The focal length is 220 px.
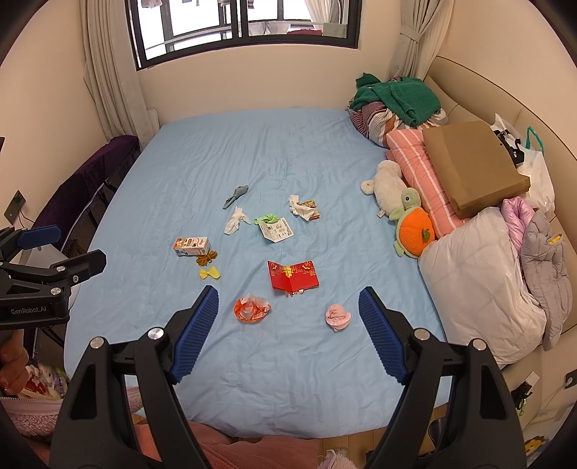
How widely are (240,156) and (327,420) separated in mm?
1098

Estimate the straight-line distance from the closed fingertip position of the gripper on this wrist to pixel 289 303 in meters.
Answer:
0.514

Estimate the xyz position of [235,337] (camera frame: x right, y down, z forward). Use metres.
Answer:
(-0.145, 0.287, 0.553)

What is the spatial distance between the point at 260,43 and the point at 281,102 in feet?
1.539

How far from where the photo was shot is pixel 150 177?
0.956 meters

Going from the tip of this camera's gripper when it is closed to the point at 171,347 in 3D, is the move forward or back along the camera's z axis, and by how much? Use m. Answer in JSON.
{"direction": "back", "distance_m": 0.063}

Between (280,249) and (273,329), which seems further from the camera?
(280,249)

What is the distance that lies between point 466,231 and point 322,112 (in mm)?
1196

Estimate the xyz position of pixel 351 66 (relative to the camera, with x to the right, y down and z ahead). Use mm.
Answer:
(421, -1108, 1143)

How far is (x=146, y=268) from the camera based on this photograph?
664 millimetres

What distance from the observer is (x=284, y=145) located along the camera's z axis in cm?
107.3

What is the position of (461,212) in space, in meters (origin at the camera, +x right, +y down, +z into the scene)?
(0.564, -0.065, 0.562)

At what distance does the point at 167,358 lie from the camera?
6.2 centimetres

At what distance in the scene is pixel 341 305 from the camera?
24.06 inches

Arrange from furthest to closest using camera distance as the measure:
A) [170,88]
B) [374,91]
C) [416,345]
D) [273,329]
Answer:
[170,88], [374,91], [273,329], [416,345]

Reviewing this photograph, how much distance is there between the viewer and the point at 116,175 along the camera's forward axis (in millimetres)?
1109

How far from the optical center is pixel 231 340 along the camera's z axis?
546 millimetres

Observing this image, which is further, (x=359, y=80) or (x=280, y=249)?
(x=359, y=80)

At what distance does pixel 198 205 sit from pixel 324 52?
1229mm

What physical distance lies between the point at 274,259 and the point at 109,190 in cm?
123.3

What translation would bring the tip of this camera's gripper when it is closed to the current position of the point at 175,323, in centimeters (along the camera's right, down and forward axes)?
(-4.9, 0.2, -5.0)

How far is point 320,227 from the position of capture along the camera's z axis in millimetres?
770

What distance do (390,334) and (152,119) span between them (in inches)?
71.01

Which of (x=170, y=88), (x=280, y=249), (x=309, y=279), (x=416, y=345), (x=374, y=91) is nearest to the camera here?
(x=416, y=345)

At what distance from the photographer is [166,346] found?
0.219 feet

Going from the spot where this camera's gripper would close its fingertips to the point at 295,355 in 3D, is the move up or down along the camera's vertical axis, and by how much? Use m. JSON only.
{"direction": "down", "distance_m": 0.291}

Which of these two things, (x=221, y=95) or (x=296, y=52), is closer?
(x=296, y=52)
